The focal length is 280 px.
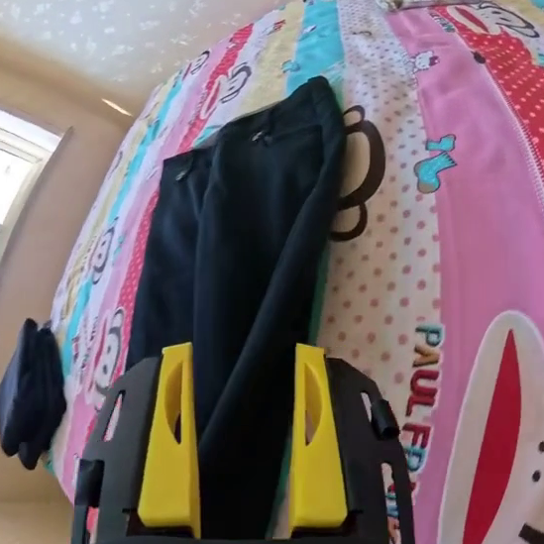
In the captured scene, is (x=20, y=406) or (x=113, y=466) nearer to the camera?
(x=113, y=466)

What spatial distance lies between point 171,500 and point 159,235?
41.4cm

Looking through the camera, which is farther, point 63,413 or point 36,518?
point 36,518

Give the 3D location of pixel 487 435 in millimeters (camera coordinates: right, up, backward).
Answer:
(145, -91, -129)

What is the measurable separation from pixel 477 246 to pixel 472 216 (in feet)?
0.091

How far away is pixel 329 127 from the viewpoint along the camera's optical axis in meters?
0.305

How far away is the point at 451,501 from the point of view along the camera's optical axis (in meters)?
0.116

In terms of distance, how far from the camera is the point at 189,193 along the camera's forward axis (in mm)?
412

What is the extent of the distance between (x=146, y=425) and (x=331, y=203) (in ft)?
0.743

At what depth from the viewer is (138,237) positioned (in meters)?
0.518

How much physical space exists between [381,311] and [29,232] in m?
1.441

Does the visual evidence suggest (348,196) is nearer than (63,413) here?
Yes

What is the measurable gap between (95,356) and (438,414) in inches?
21.92

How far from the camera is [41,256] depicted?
1.024 m

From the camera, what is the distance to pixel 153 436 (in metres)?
0.064

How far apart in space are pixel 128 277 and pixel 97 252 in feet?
0.926

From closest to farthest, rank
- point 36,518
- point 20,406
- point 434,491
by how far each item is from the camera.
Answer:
point 434,491, point 20,406, point 36,518

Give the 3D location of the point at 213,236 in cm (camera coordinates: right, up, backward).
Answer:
(-6.0, 3.8, -28.9)

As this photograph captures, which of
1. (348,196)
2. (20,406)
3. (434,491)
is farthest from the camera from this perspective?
(20,406)

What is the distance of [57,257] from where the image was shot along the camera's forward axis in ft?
3.538

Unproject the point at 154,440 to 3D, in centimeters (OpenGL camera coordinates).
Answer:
(-3.3, -4.5, -6.3)

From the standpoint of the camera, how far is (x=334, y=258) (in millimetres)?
259

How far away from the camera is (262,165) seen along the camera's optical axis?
32.8 centimetres
